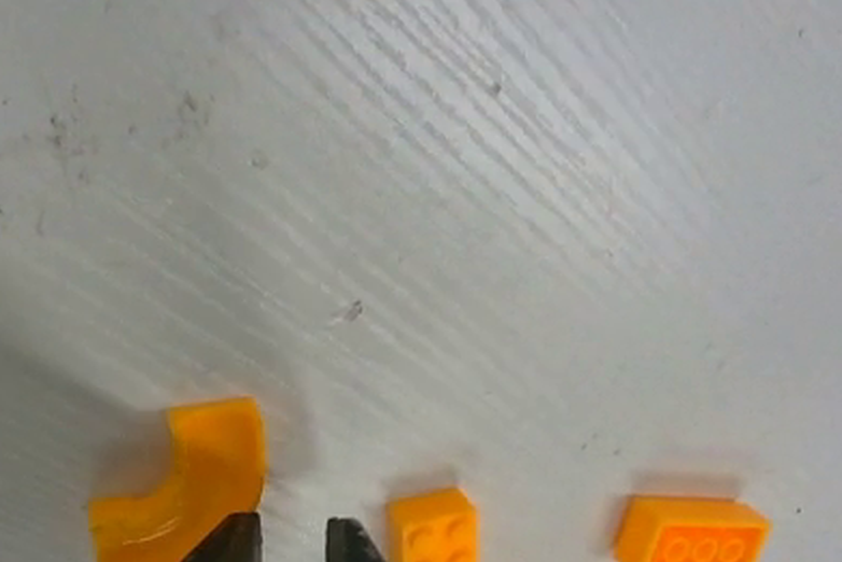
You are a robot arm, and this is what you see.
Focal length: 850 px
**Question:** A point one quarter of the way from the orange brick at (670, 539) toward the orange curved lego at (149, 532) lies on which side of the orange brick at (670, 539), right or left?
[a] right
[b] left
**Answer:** b

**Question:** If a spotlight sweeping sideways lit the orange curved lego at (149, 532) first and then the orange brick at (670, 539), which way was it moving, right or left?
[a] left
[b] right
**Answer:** b

